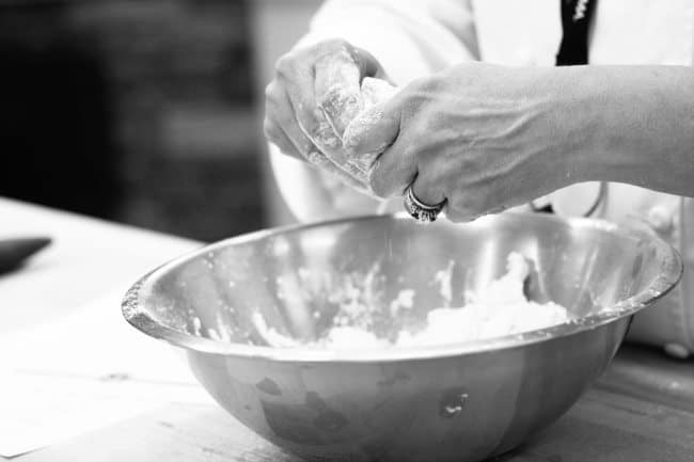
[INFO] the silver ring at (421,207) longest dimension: 0.024 m
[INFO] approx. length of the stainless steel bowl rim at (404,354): 0.301 m
